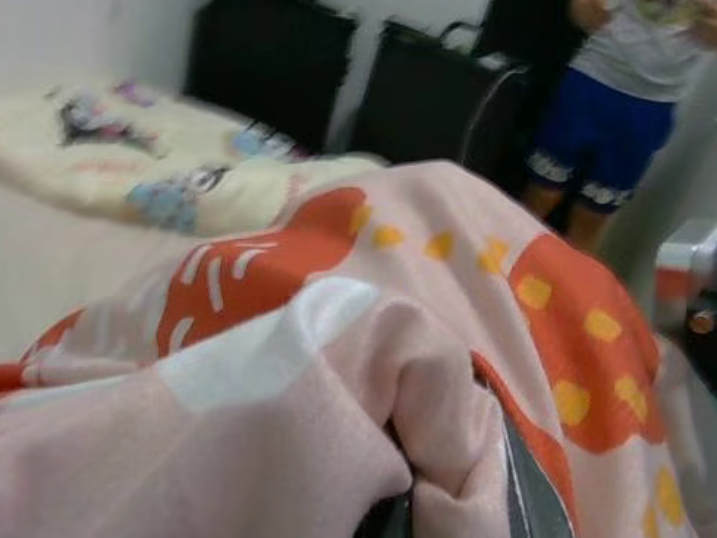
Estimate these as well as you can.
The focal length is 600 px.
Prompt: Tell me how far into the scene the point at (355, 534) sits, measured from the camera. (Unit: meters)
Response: 0.068 m

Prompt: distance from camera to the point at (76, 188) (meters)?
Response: 1.015 m

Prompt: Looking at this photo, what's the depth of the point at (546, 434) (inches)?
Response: 4.5 in

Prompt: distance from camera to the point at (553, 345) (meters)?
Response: 0.139 m

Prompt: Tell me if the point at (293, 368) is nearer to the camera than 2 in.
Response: No

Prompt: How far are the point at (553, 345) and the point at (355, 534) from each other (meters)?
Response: 0.086 m

